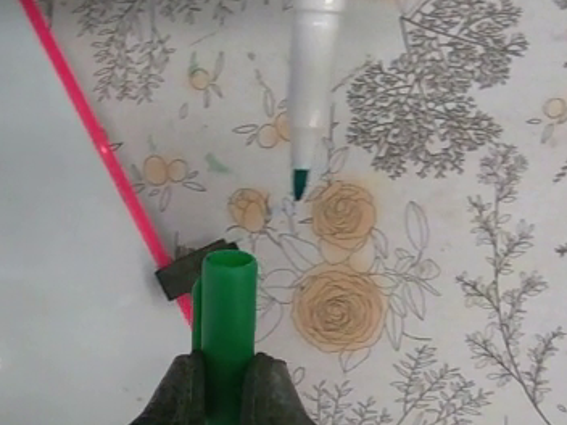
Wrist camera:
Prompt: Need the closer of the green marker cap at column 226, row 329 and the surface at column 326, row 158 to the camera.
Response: The green marker cap at column 226, row 329.

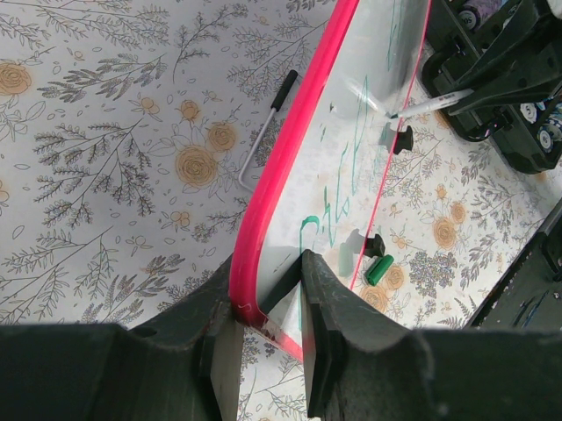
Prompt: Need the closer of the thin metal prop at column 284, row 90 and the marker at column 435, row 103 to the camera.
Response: The marker.

